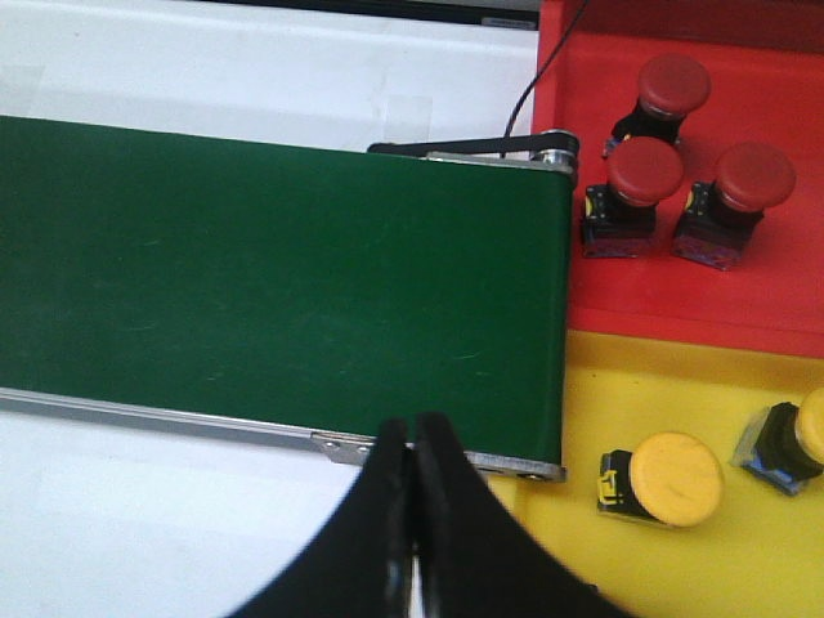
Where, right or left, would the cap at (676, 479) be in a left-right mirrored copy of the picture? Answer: left
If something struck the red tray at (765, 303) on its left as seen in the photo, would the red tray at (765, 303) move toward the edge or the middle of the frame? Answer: the edge
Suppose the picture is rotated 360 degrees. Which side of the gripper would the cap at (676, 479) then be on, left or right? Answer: right
